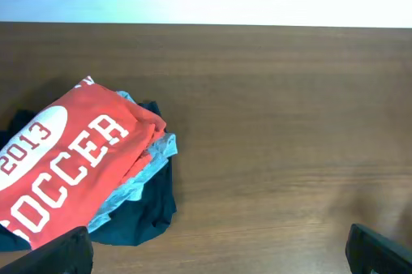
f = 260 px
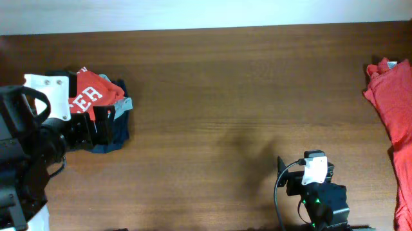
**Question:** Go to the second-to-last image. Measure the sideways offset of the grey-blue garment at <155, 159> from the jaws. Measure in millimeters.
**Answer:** left: 110 mm

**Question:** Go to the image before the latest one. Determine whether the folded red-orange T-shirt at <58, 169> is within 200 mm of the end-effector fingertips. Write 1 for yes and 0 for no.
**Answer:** 0

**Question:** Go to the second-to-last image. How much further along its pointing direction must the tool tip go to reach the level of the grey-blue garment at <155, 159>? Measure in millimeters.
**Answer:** 312 mm

